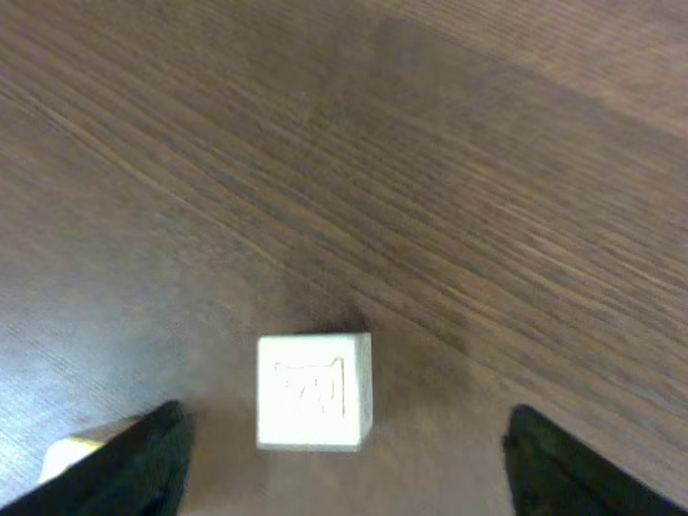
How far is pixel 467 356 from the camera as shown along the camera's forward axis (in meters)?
0.154

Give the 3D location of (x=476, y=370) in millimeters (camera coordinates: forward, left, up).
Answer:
(153, -44, -37)

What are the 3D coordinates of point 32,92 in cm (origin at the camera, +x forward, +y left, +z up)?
(20.1, 13.6, 7.2)

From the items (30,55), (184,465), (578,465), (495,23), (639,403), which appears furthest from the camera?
(30,55)

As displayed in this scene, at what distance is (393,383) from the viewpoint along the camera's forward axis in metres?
0.157

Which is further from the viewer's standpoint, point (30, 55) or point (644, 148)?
point (30, 55)

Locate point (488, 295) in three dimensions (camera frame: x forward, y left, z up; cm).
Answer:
(15.6, -4.9, -1.3)

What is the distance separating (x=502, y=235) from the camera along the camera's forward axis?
158 mm

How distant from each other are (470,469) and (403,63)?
0.144m

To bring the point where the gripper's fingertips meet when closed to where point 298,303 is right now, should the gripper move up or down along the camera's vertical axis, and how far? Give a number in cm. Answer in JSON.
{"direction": "up", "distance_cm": 1.8}

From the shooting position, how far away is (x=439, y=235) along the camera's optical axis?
16.2cm

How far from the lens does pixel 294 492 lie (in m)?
0.157

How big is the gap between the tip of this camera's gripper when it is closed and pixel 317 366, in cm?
3.8

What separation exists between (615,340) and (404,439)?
2.95 inches

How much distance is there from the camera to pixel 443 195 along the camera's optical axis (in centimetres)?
16.4

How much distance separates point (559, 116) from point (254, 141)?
0.111m

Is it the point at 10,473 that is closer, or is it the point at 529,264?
the point at 529,264

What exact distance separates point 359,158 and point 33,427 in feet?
0.527

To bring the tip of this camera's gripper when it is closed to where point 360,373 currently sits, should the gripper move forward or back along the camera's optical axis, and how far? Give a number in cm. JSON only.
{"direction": "forward", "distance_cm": 3.8}

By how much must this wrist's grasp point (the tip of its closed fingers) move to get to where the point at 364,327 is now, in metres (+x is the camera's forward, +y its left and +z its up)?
(0.067, -0.007, 0.010)

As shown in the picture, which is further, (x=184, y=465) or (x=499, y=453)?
(x=499, y=453)

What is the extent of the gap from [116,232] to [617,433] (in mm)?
191

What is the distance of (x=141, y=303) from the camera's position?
17.7 cm

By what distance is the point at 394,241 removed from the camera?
0.539ft

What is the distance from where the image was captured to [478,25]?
0.171 m

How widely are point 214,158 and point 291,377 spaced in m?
0.095

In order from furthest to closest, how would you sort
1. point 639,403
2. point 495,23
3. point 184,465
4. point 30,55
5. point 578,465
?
point 30,55 → point 495,23 → point 639,403 → point 184,465 → point 578,465
